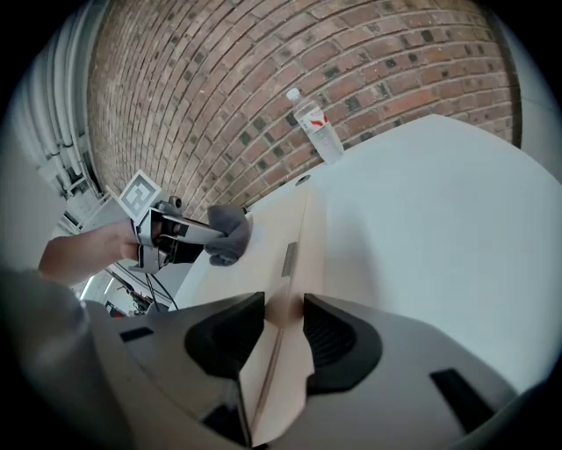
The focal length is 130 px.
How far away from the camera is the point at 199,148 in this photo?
0.483 metres

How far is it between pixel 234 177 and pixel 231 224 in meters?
0.428

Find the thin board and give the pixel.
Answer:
(273, 237)

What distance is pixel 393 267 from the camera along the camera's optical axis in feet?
0.364

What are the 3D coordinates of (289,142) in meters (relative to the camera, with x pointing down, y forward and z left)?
(-0.295, 0.411, -0.023)

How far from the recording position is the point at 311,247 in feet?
0.466

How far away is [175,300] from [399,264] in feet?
2.935

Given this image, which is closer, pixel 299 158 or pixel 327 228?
pixel 327 228

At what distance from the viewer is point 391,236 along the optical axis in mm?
131

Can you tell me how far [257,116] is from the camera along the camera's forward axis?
36.2 cm

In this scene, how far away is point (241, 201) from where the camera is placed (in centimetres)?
66.2

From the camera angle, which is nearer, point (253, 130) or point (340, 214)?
point (340, 214)

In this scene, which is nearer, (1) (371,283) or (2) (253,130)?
(1) (371,283)

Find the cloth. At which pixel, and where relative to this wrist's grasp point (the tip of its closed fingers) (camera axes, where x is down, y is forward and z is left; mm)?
(228, 233), offset (-45, 113, 86)

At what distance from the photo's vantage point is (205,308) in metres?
0.066

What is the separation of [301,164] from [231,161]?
0.967 feet

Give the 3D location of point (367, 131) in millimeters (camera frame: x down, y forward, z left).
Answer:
(-303, 318, -265)

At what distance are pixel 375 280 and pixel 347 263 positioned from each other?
4.1cm

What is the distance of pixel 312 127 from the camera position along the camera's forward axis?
285 millimetres
